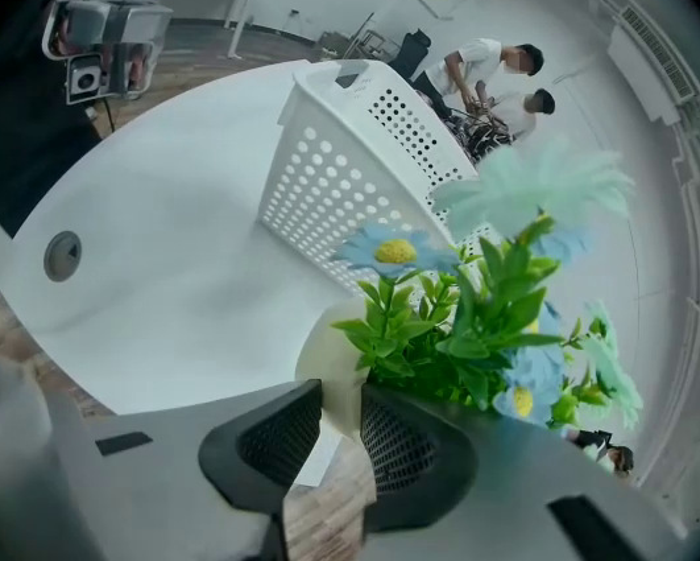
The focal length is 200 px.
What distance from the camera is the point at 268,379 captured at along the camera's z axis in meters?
0.253

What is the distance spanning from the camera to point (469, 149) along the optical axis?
1206 mm

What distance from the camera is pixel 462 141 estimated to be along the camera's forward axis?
1.173 metres

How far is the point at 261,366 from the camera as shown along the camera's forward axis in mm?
254
